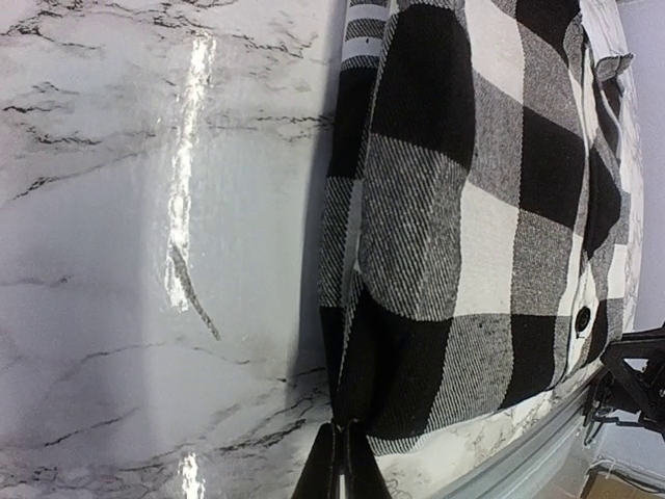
Camera-to-pixel [312, 209] range?
Answer: approximately 10.5 cm
Give me the range from the camera to pixel [613, 343].
Answer: approximately 19.2 cm
I need the actual distance from pixel [441, 208] to pixel [613, 343], not the on-screen one.
Answer: approximately 21.3 cm
Camera distance of pixel [355, 257]?
Answer: approximately 9.3 cm
I want to know how far pixel [312, 209] is from pixel [380, 286].
Answer: approximately 3.3 cm
Find the distance between pixel [351, 225] and the camera.
Answer: approximately 9.6 cm
How far from the camera would you say pixel [441, 208] is?
Answer: approximately 8.5 cm
